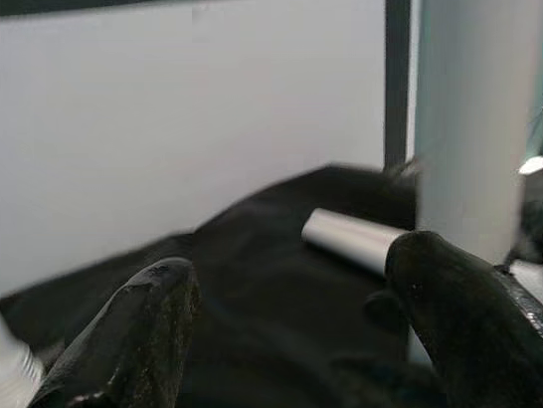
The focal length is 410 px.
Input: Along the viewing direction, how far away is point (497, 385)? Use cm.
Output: about 6.4 cm
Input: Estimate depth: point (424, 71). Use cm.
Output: about 13.8 cm
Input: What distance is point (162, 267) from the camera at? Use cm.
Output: about 8.9 cm
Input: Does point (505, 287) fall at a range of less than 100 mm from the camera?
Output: yes
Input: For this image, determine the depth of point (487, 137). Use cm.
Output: about 13.2 cm
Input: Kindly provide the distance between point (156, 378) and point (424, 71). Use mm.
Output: about 124 mm
